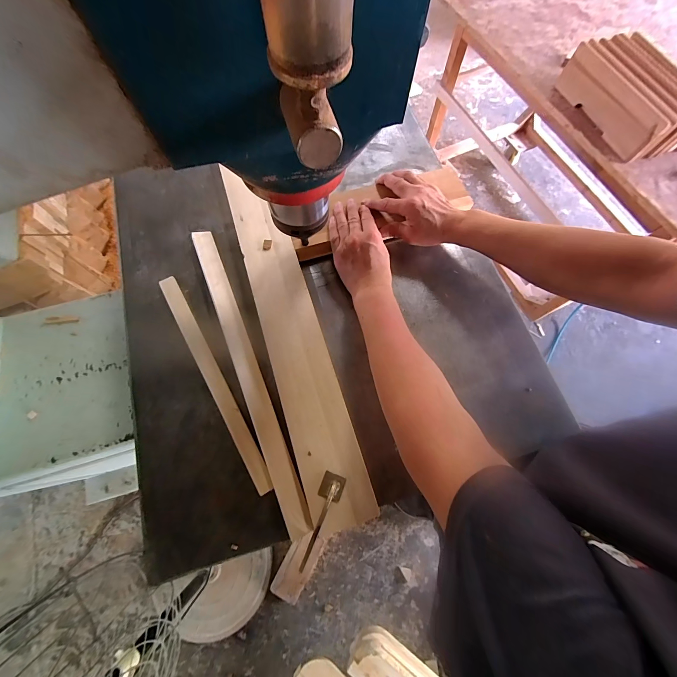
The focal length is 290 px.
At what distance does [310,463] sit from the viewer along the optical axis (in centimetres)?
36.6

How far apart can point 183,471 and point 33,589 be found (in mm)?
1351

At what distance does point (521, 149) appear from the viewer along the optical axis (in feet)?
5.316

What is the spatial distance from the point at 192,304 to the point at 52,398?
0.478 metres

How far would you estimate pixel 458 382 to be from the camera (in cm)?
43.3

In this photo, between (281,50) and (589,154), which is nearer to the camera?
(281,50)

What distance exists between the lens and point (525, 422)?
41.7cm

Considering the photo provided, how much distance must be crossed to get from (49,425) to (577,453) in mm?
923

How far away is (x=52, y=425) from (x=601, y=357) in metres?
1.942

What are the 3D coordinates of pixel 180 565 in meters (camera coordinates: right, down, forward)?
(-0.191, 0.275, 0.353)

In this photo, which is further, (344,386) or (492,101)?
(492,101)

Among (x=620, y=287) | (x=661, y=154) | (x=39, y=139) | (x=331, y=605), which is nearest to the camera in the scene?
(x=39, y=139)

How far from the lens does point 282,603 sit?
43.53 inches

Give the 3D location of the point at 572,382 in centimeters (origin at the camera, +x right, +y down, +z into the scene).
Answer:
(105.8, 19.9, 132.1)

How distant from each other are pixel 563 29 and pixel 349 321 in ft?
4.139

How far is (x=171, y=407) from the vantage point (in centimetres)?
41.1

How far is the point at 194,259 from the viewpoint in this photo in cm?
48.3

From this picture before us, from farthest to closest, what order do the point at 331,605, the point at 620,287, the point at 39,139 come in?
the point at 331,605, the point at 620,287, the point at 39,139

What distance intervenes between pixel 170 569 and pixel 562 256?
61.9 cm

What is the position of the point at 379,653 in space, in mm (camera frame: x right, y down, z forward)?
(120, 932, 865)

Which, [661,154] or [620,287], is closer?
[620,287]

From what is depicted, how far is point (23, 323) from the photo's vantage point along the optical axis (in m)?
0.694

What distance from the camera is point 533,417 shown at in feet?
1.382
